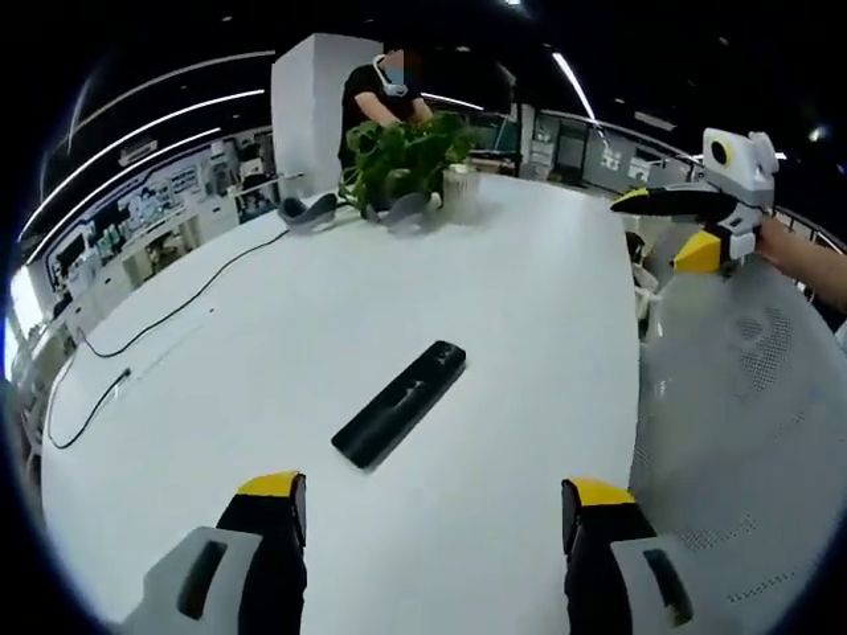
In pixel coordinates where y counts downward from the top row, which of the potted plant or the remote control has the larger y value? Answer: the remote control
If a grayscale depth render shows close things white and distant things black, which would be whiter, the remote control or the potted plant? Answer: the remote control
